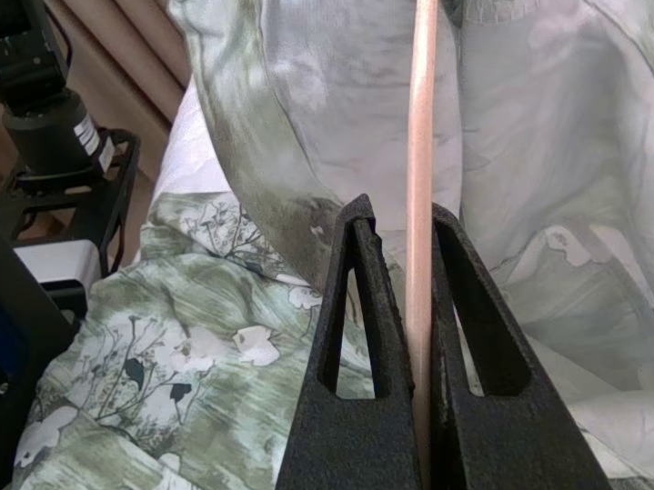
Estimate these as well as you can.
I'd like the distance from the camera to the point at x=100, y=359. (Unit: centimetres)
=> around 44.1 cm
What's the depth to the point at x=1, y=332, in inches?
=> around 17.5 in
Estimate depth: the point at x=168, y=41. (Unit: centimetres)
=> around 165.7 cm
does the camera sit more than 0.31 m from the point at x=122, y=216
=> yes
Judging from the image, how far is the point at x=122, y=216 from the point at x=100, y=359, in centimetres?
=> around 25.5 cm
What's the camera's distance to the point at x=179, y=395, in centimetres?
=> around 39.3 cm
